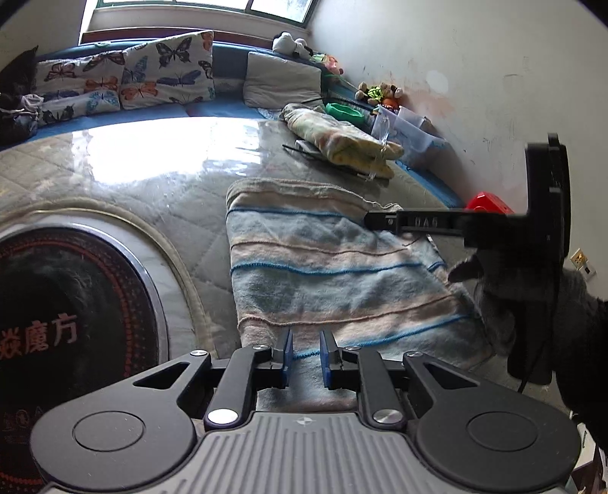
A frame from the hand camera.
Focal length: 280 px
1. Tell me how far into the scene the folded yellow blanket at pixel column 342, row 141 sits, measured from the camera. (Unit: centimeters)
Its depth is about 38.3 cm.
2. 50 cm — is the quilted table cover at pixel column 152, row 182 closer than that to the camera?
yep
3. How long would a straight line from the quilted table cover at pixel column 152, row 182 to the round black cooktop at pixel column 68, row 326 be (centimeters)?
Looks like 17.6 cm.
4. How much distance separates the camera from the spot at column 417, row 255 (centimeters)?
It's about 25.4 cm away.
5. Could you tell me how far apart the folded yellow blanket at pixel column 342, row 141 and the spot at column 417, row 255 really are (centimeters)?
Estimated: 22.2 cm.
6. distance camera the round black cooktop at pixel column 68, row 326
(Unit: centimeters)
The camera is 13.5 cm from the round black cooktop at pixel column 68, row 326.
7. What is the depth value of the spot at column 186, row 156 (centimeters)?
Approximately 30.8 cm.
